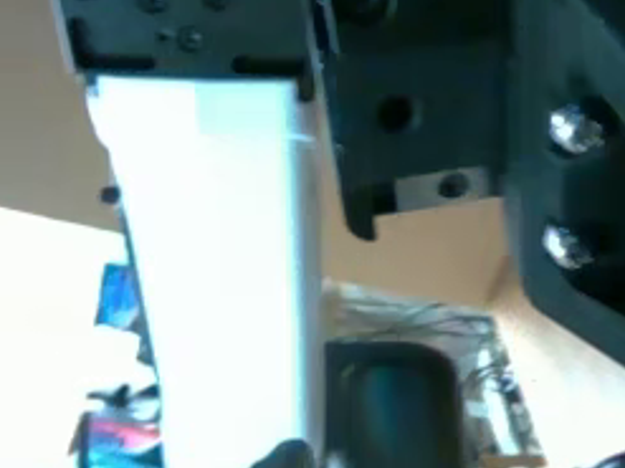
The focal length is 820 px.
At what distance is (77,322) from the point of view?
288.0 centimetres

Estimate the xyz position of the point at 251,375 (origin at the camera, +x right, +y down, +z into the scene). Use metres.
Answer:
(-0.018, 0.046, 0.282)

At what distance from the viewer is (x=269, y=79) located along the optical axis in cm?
20.5

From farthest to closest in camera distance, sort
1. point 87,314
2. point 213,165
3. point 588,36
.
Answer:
point 87,314 → point 213,165 → point 588,36

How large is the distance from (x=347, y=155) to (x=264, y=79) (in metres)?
0.078

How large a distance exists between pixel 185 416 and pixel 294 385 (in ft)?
0.126

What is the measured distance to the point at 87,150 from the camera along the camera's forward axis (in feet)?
2.993

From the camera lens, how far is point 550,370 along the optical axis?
0.828 metres

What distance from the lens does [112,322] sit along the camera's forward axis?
2.829 m

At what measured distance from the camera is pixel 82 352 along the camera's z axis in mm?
2917

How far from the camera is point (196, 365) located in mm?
279

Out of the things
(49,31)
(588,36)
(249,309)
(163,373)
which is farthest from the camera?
(49,31)

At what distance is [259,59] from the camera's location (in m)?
0.202

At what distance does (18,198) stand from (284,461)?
2.968ft

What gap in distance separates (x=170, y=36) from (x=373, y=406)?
0.201 metres

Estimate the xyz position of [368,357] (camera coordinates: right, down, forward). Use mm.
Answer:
(26, 54, 368)

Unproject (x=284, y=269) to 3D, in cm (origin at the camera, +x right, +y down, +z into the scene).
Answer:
(-0.7, 1.0, 25.1)

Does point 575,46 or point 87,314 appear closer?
point 575,46

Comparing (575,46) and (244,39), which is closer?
(575,46)

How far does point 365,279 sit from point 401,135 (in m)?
0.882

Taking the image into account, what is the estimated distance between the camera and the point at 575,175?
106mm

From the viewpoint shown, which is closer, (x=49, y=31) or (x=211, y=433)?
(x=211, y=433)
